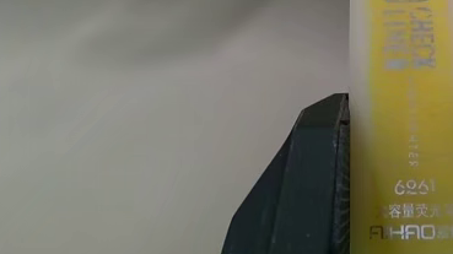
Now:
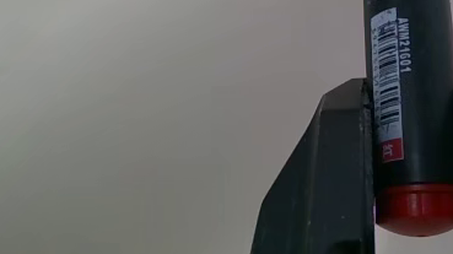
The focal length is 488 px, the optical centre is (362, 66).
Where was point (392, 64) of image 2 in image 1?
moved
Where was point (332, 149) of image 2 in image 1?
on the gripper
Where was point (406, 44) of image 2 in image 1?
moved
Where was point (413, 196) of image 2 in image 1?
moved
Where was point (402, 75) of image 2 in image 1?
moved
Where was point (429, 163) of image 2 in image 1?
moved
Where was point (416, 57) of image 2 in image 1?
moved
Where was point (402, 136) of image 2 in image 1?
moved
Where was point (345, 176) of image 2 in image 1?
on the gripper
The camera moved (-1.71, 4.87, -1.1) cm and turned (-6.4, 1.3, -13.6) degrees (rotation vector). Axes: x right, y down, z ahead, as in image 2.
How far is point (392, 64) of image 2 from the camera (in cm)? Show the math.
Match in image 1: it moved, so can't triangulate
Estimated depth: about 8.8 cm
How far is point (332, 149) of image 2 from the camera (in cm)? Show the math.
Match in image 1: it moves with the camera, so can't triangulate
Estimated depth: about 7.0 cm
